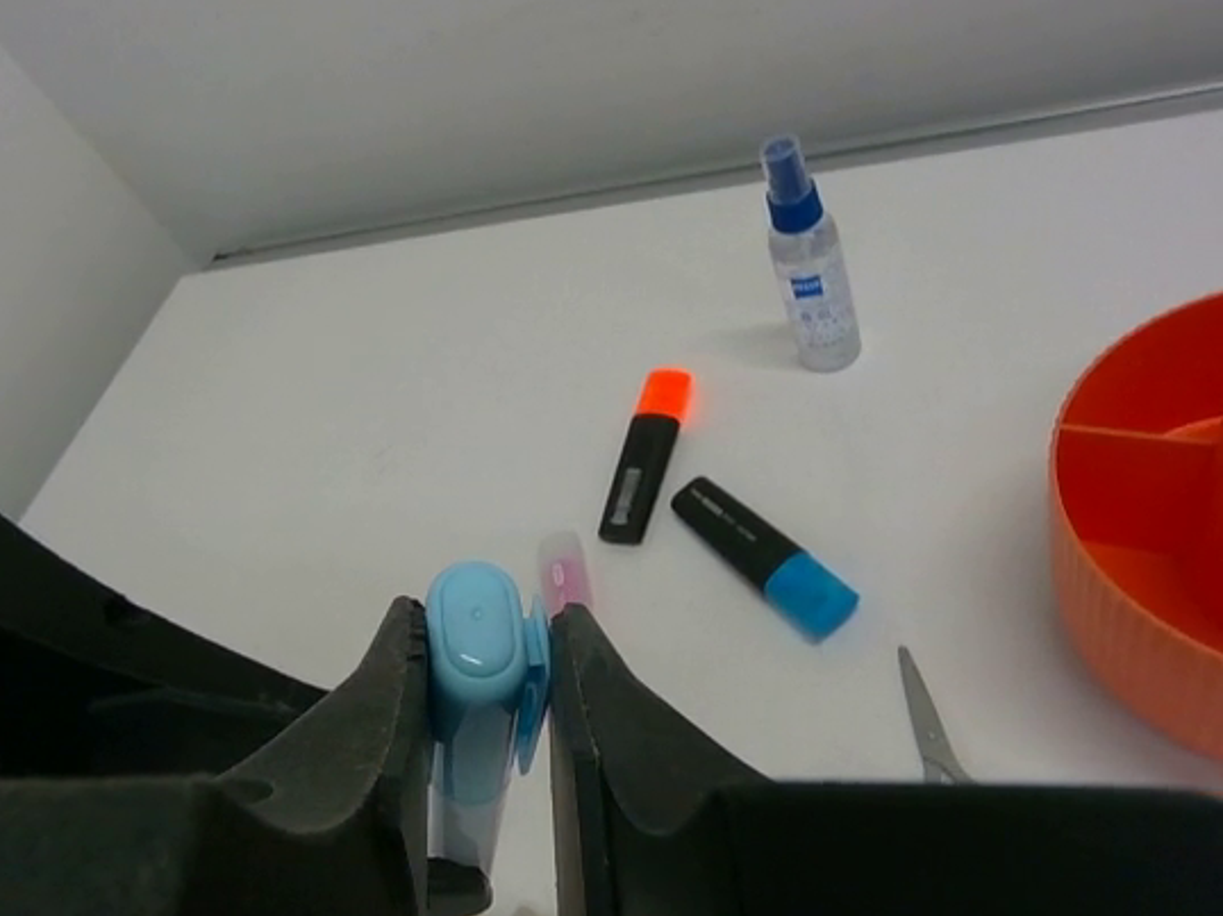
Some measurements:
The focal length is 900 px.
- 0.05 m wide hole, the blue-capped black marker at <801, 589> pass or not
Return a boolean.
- true
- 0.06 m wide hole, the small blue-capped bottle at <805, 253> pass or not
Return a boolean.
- true
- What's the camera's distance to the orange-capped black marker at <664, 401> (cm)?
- ~48.1 cm
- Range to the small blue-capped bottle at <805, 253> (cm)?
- ~40.8 cm
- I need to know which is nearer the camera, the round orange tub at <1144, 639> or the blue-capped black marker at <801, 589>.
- the round orange tub
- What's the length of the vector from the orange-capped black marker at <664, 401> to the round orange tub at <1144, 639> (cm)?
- ~26.2 cm
